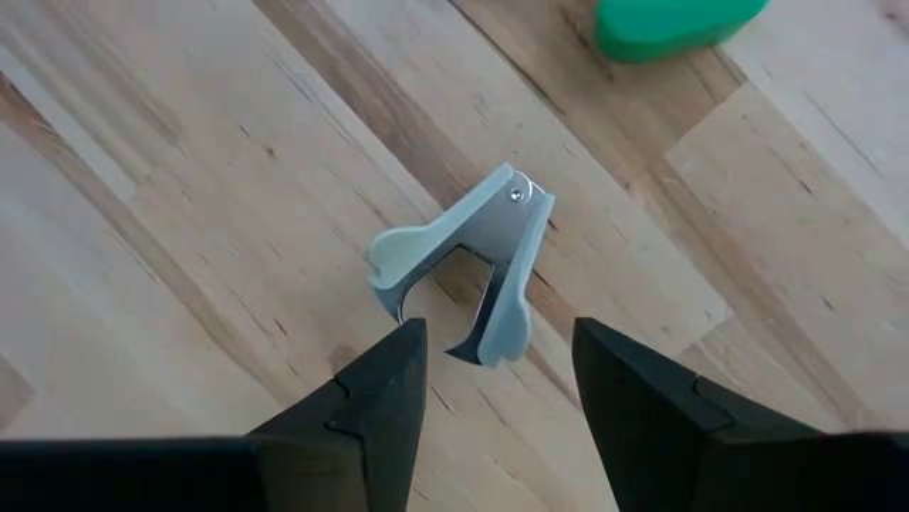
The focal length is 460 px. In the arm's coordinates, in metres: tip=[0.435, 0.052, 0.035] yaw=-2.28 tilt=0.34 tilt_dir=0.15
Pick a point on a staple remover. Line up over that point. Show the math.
Staple remover: pixel (500, 224)
Going straight down, the gripper lands at: (519, 315)
Offset right in the image ~ -0.006 m
Offset up in the image ~ 0.024 m
Image right, in the arm's axes = (cos(yaw), sin(yaw)) = (cos(-2.28), sin(-2.28)) = (-0.651, -0.759)
Image up, in the arm's axes = (-sin(yaw), cos(yaw)) = (0.759, -0.651)
Move = offset right * image right + offset up * image up = -0.006 * (-0.651, -0.759) + 0.024 * (0.759, -0.651) = (0.022, -0.011) m
Target = tip + move = (0.435, 0.052) + (0.022, -0.011) = (0.457, 0.041) m
Length of the move = sqrt(0.022**2 + (-0.011)**2) = 0.025 m
Lined up already (within 0.02 m)? 0.025 >= 0.02, so no
